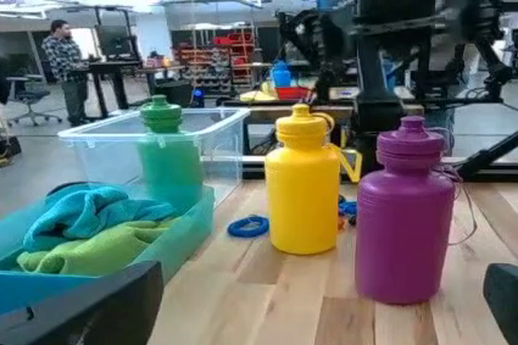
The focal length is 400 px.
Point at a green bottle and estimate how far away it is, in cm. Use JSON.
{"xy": [166, 150], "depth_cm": 56.6}
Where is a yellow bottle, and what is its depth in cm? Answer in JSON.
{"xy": [301, 165], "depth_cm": 44.7}
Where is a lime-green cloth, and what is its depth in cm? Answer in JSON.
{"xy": [96, 256], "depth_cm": 40.1}
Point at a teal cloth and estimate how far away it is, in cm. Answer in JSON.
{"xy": [88, 209], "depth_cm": 45.0}
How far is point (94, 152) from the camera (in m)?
0.609
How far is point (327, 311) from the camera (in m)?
0.397
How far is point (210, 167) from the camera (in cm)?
63.5
